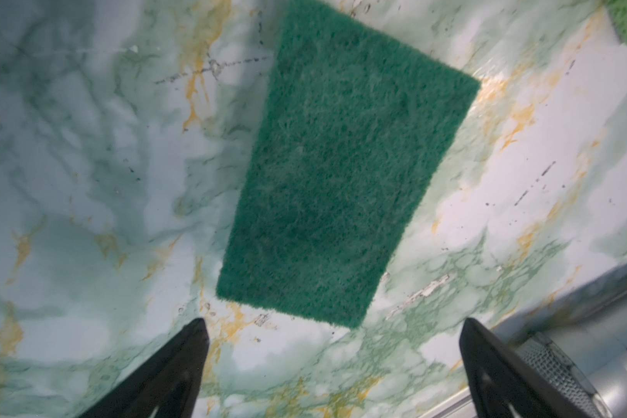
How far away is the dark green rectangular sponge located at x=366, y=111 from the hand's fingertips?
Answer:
About 3.0 in.
